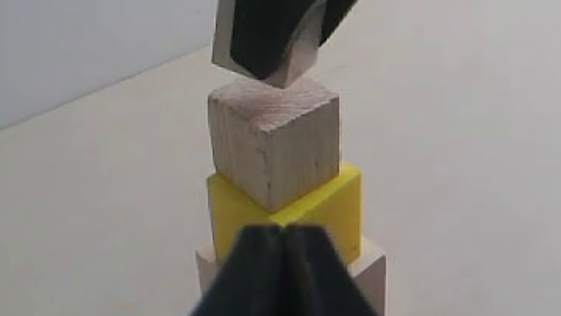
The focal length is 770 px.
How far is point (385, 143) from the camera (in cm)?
67.5
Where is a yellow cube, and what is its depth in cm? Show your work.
Pixel: (332, 207)
Opposite edges: (211, 214), (360, 214)
Apparent size = 360 - 211 = 149 px
Real size ≈ 8.2 cm
Distance from the camera = focal length * real size / apparent size = 770 * 8.2 / 149 = 42.4 cm
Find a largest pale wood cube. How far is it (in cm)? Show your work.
Pixel: (275, 136)
Opposite edges: (212, 147), (339, 144)
Apparent size = sqrt((339 - 212)^2 + (147 - 144)^2) = 127 px
Real size ≈ 6.6 cm
Distance from the camera = focal length * real size / apparent size = 770 * 6.6 / 127 = 40.0 cm
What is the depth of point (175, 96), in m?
0.763
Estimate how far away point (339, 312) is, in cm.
8.9
